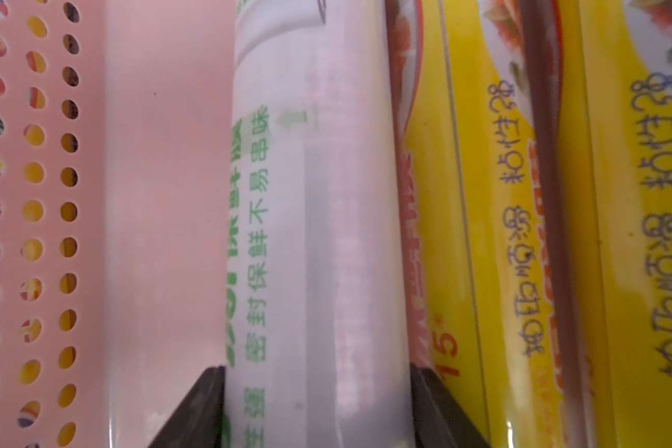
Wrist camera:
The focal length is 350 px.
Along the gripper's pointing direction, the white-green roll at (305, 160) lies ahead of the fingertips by 2.0 cm.
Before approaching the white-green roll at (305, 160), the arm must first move 0.2 cm to the left and 5.6 cm up.
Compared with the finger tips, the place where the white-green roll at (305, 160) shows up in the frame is higher.
